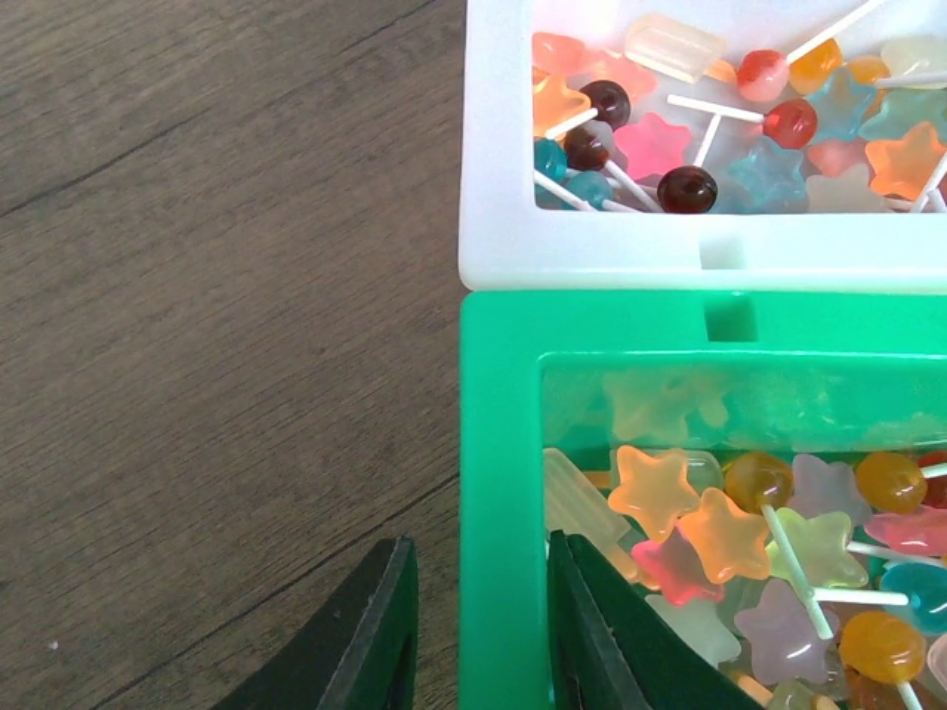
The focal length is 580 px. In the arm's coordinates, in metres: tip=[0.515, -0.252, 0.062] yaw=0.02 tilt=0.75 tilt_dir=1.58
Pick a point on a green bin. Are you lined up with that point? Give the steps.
Green bin: at (503, 444)
Going straight down, the gripper lands at: (483, 571)
Gap right in the image ≈ 0.003 m
Gap up in the image ≈ 0.016 m
Image right, in the arm's axes = (cos(yaw), sin(yaw)) = (cos(0.02), sin(0.02)) = (1.000, 0.020)
Image up, in the arm's axes = (-sin(yaw), cos(yaw)) = (-0.020, 1.000)
Move = gap right · image right + gap up · image up = 0.003 · (1.000, 0.020) + 0.016 · (-0.020, 1.000) = (0.003, 0.016) m
Goal = tip + move = (0.515, -0.252) + (0.003, 0.016) = (0.518, -0.236) m
Distance to move = √(0.003² + 0.016²) = 0.016 m
Lined up (within 0.02 m)? 0.016 < 0.02, so yes
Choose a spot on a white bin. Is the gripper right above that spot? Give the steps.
White bin: at (496, 148)
Going straight down, the gripper lands at: (483, 571)
Gap right in the image ≈ 0.002 m
Gap up in the image ≈ 0.061 m
Image right, in the arm's axes = (cos(yaw), sin(yaw)) = (cos(0.02), sin(0.02)) = (1.000, 0.020)
Image up, in the arm's axes = (-sin(yaw), cos(yaw)) = (-0.020, 1.000)
Move = gap right · image right + gap up · image up = 0.002 · (1.000, 0.020) + 0.061 · (-0.020, 1.000) = (0.001, 0.061) m
Goal = tip + move = (0.515, -0.252) + (0.001, 0.061) = (0.516, -0.191) m
Distance to move = √(0.001² + 0.061²) = 0.061 m
Lined up (within 0.02 m)? 0.061 ≥ 0.02, so no
